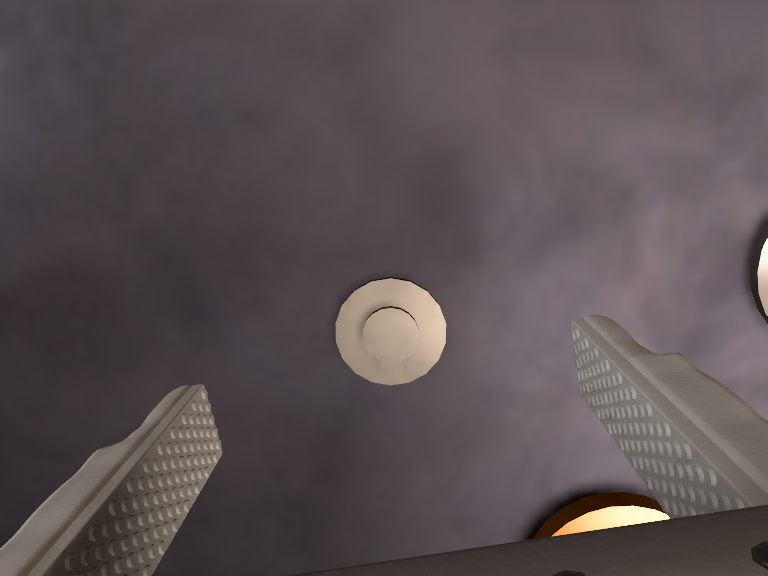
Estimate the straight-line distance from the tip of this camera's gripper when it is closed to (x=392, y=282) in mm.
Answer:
60

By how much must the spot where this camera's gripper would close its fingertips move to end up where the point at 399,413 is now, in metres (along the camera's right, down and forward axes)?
(0.004, 0.021, 0.066)

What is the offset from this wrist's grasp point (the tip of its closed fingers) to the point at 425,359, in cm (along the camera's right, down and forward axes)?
(1.4, -0.2, 5.8)

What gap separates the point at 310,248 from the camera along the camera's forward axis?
0.23 meters

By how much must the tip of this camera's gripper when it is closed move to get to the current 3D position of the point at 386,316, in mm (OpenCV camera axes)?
(-1, -19, 51)

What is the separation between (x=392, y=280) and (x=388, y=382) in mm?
42

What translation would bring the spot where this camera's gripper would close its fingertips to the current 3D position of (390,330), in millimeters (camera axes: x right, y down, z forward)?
(0, -14, 52)

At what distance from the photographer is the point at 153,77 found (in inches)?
8.73

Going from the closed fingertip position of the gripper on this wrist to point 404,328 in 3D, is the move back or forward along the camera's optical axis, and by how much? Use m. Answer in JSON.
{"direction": "forward", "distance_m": 0.052}

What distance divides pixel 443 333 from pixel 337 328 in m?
0.04

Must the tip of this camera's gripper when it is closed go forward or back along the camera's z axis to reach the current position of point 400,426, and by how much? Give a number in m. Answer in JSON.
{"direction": "forward", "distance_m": 0.068}

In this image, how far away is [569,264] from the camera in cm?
23.4

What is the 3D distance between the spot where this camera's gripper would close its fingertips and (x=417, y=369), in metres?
0.06

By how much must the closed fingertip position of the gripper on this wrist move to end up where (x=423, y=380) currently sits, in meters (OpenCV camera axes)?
(0.014, 0.007, 0.063)

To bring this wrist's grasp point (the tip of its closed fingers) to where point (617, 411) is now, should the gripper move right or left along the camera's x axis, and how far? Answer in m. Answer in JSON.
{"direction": "right", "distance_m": 0.053}

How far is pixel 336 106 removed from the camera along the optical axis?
222 millimetres

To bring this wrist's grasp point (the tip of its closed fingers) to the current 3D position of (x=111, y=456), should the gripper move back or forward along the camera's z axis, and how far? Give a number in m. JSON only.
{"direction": "back", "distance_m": 0.041}

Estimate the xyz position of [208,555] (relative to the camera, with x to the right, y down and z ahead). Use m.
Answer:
(-0.077, 0.118, 0.267)

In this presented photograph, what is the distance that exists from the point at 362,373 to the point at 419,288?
1.64 inches

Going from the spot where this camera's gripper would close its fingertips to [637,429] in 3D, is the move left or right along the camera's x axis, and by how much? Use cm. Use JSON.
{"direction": "right", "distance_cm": 5.2}
